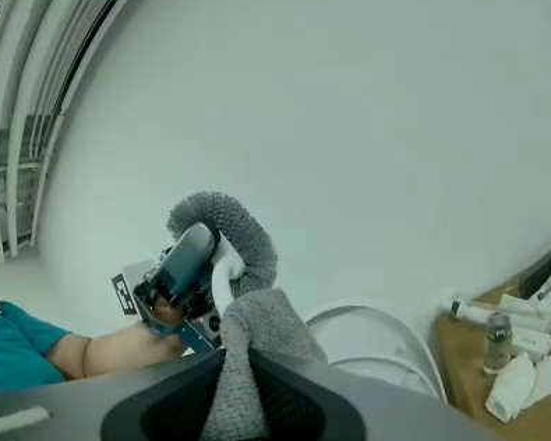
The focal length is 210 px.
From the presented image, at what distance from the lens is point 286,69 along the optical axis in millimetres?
592

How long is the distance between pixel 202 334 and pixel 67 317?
2.46 meters

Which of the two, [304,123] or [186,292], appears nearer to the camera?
[186,292]

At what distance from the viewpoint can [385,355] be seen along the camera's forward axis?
0.35m

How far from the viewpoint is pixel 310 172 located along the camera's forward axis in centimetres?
63.6

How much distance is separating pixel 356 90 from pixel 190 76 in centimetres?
57.5

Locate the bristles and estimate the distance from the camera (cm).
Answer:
[229, 230], 17.9 cm

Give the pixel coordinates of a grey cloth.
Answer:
(247,376)

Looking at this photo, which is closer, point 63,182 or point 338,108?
point 338,108

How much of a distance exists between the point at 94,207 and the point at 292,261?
3.757ft

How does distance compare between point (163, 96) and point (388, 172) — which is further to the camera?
point (163, 96)

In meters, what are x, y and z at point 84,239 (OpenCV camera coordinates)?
(-1.236, 0.093, 1.046)

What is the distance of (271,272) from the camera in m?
0.18

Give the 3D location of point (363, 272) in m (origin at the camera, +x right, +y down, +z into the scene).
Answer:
(0.283, 0.161, 0.645)

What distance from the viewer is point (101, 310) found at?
1.15 meters

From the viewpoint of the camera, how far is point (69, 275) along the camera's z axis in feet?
3.95

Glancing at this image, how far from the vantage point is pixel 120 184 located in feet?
2.85

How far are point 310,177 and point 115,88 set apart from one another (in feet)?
3.38

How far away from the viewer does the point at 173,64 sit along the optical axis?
0.69 meters
